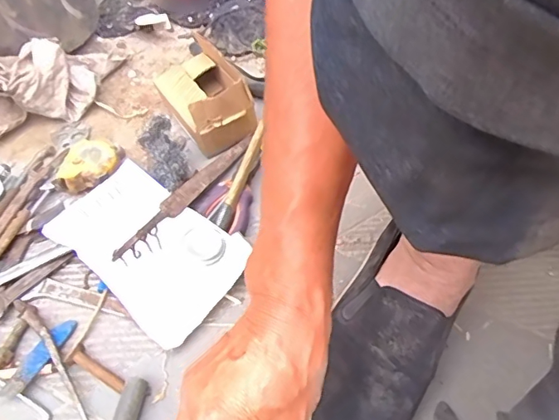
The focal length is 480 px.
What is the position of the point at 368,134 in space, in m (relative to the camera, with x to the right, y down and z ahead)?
(0.032, -0.027, 0.171)

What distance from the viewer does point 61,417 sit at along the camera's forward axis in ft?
1.353

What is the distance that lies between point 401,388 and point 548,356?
160 millimetres

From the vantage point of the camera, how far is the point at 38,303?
47.6 centimetres

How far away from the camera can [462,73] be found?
0.120 metres

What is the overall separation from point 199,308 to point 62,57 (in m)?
0.381

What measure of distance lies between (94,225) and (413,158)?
390mm

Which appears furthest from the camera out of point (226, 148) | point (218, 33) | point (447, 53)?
point (218, 33)

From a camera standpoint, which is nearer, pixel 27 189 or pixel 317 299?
pixel 317 299

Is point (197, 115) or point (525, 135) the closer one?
point (525, 135)

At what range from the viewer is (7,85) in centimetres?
59.2

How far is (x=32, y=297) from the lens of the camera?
18.78 inches

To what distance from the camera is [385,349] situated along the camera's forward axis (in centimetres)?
39.7

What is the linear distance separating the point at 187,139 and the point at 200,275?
225 millimetres

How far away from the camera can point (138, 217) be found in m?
0.490

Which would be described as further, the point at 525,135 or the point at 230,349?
the point at 230,349

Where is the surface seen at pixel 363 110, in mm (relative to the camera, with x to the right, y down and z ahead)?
(30, -35, 169)

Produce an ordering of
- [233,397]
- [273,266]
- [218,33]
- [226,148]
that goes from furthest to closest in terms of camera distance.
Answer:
[218,33] → [226,148] → [273,266] → [233,397]

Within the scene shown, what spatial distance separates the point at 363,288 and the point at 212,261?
0.493 feet

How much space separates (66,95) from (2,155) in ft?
0.363

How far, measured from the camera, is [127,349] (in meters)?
0.451

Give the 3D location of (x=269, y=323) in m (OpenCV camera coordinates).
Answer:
(-0.006, 0.065, 0.275)

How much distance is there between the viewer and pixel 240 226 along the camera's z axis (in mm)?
522
